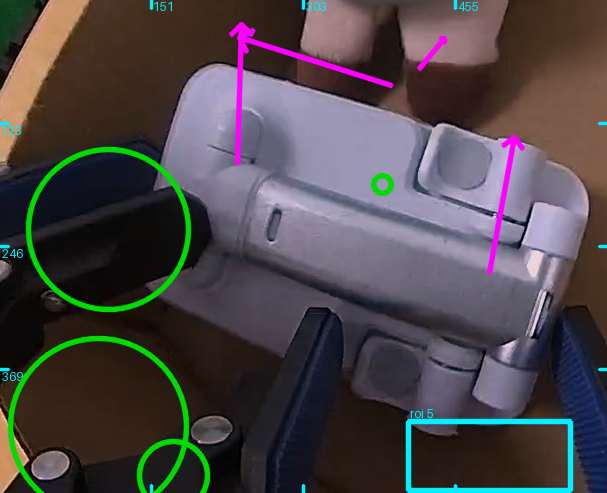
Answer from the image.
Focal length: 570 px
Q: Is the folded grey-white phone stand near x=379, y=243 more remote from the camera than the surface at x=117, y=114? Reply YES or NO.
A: NO
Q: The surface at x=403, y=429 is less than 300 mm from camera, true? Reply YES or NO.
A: YES
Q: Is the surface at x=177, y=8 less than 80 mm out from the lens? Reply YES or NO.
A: NO
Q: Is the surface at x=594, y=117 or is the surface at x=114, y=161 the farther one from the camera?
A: The surface at x=114, y=161
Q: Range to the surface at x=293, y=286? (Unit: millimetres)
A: 134 mm
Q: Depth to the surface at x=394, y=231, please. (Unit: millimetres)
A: 118 mm
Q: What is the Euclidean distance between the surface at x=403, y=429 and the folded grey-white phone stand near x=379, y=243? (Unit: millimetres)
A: 60 mm
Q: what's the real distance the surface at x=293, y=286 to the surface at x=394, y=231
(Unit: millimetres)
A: 29 mm
